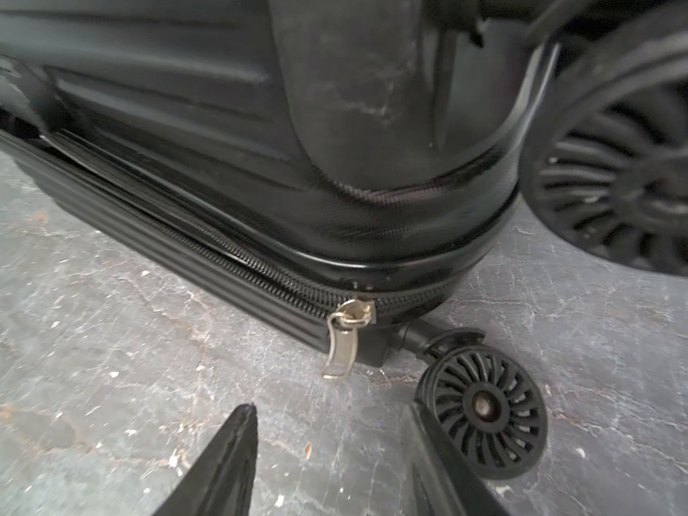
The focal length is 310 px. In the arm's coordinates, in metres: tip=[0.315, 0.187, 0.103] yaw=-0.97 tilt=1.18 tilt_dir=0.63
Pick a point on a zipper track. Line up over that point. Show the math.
Zipper track: pixel (230, 252)
Where the gripper would land: (343, 477)
Gap right in the image ≈ -0.043 m
Gap up in the image ≈ 0.061 m
Image right, in the arm's axes = (cos(yaw), sin(yaw)) = (cos(-0.97), sin(-0.97)) = (0.565, -0.825)
Image up, in the arm's axes = (-sin(yaw), cos(yaw)) = (0.825, 0.565)
Move = gap right × image right + gap up × image up = -0.043 × (0.565, -0.825) + 0.061 × (0.825, 0.565) = (0.026, 0.070) m
New position = tip + move = (0.315, 0.187) + (0.026, 0.070) = (0.341, 0.257) m
Length of the move = √(0.026² + 0.070²) = 0.075 m
Already lined up (within 0.02 m)? 0.075 ≥ 0.02, so no
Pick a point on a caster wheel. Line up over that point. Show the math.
Caster wheel: pixel (486, 410)
Where the gripper would land: (343, 477)
Gap right in the image ≈ 0.072 m
Gap up in the image ≈ 0.021 m
Image right, in the arm's axes = (cos(yaw), sin(yaw)) = (cos(-0.97), sin(-0.97)) = (0.565, -0.825)
Image up, in the arm's axes = (-sin(yaw), cos(yaw)) = (0.825, 0.565)
Move = gap right × image right + gap up × image up = 0.072 × (0.565, -0.825) + 0.021 × (0.825, 0.565) = (0.058, -0.048) m
New position = tip + move = (0.315, 0.187) + (0.058, -0.048) = (0.373, 0.139) m
Length of the move = √(0.058² + (-0.048)²) = 0.075 m
Already lined up (within 0.02 m)? 0.075 ≥ 0.02, so no
